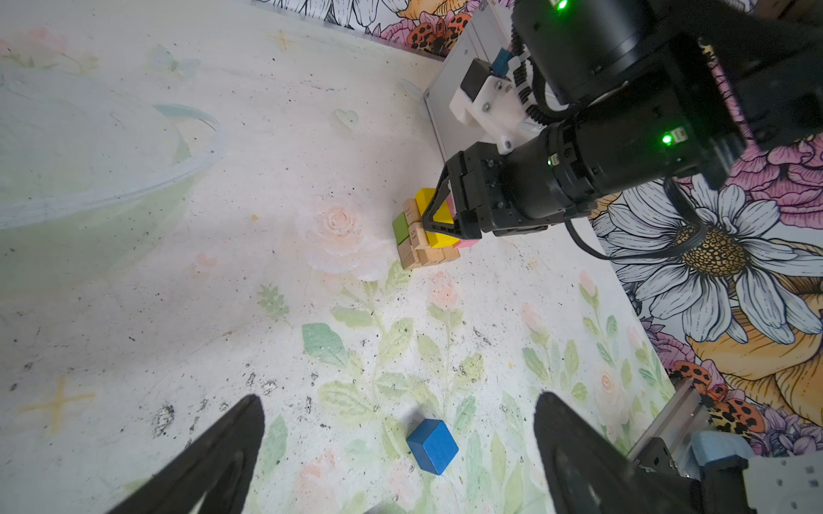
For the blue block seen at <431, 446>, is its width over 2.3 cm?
yes
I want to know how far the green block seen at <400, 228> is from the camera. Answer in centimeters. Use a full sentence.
The green block seen at <400, 228> is at a depth of 35.6 cm.
